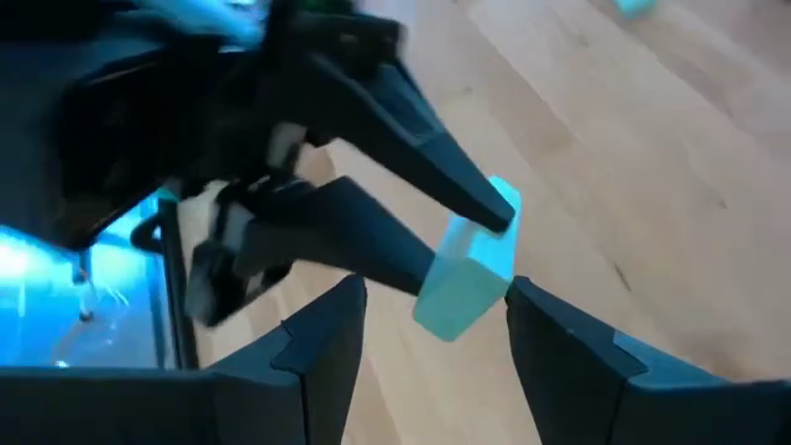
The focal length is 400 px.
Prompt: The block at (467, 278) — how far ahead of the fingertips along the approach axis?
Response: About 0.3 in

